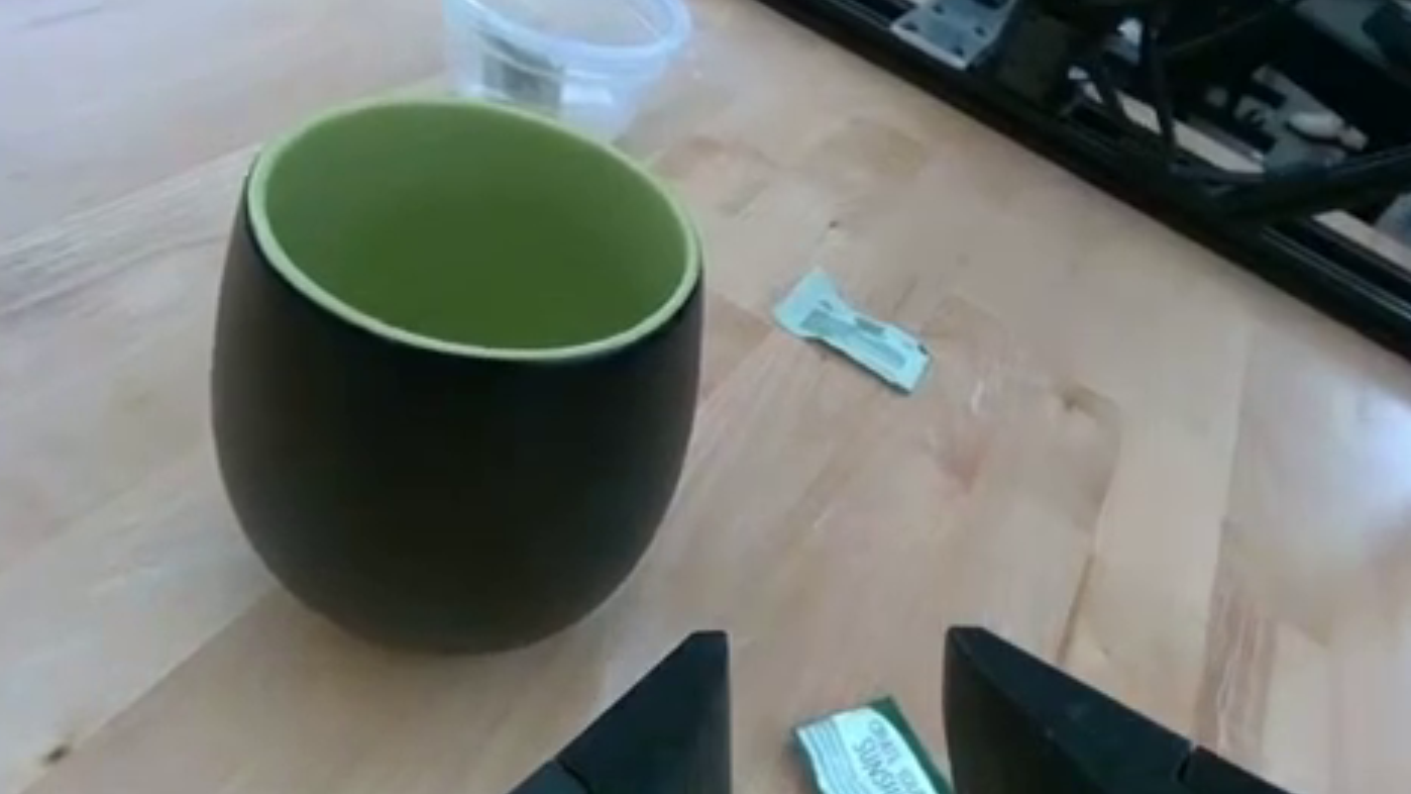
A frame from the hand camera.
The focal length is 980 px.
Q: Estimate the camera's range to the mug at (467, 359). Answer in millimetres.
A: 164 mm.
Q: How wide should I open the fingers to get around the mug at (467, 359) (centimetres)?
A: Roughly 9.4 cm.
